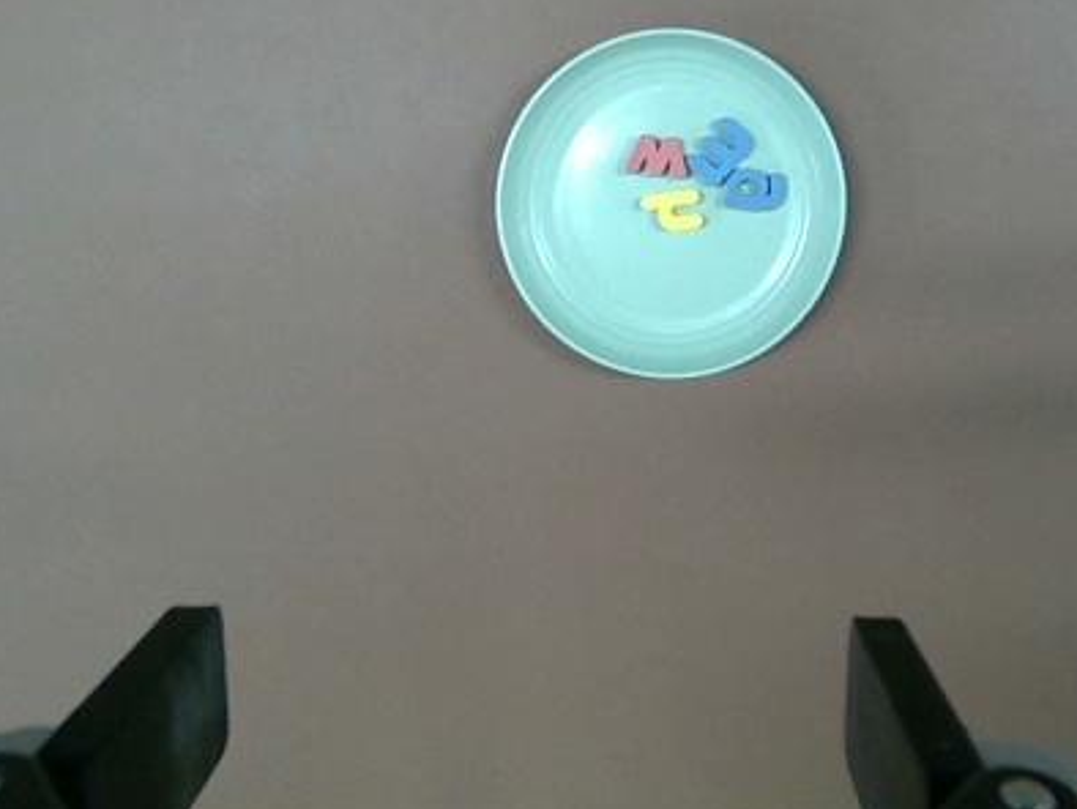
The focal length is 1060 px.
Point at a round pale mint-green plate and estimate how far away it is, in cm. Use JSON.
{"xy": [671, 304], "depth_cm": 62.9}
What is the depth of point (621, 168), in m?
0.623
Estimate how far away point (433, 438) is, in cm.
65.3
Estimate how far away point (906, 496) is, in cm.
64.2
